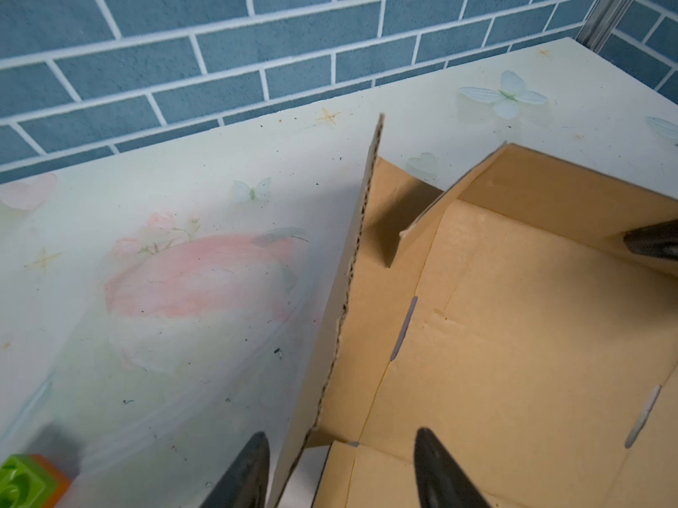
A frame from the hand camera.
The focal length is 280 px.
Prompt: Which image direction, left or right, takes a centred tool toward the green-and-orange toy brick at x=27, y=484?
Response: Left.

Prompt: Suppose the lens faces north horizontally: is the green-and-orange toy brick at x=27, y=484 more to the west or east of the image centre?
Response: West.

